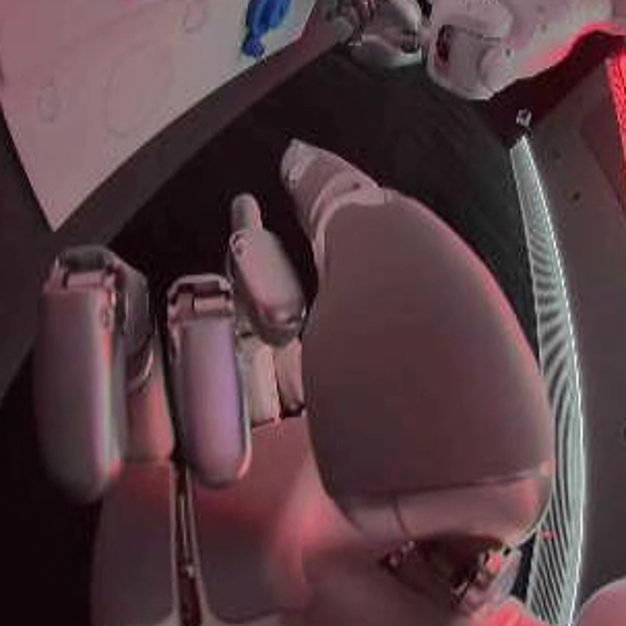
the spot at <178, 158> minus the spot at <195, 79> depth: 84 mm.
the spot at <166, 122> camera distance: 207 mm.
dist the spot at <195, 79> to the spot at <104, 112>: 102 mm.
measured depth of the spot at <106, 38>: 94 mm.
viewer distance to the spot at <104, 112>: 131 mm.
the spot at <176, 46> camera depth: 151 mm.
the spot at <147, 52> range from camera: 131 mm.
